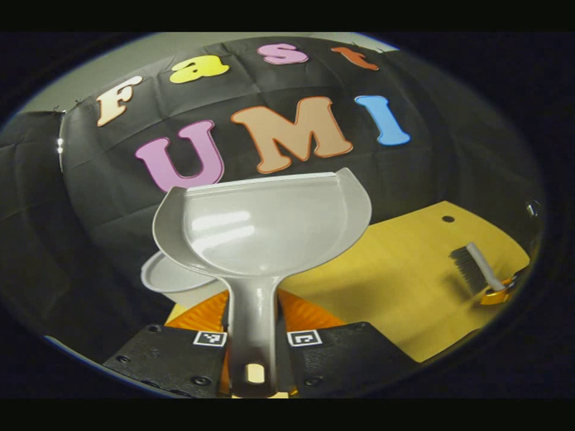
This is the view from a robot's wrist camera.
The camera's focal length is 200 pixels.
### is the camera less than 10 centimetres away from point <194, 197>
Return a boolean.
false

### Please tell me the depth of point <178, 336> as seen from the camera. Give it in centimetres.
5.5

### what is distance of the grey dustpan at <262, 227> to the camera
Give it in centimetres.
17.1

### Find the distance between point <175, 231> and the camera. Give it in centimetres.
15.6

### Depth estimate for point <159, 334>, please. Give it in centimetres.
5.2

### What depth does the camera see point <196, 252> at, in centimetres?
15.5

### Can you tell if point <280, 232> is more than 30 centimetres away from the camera? Return a boolean.
false

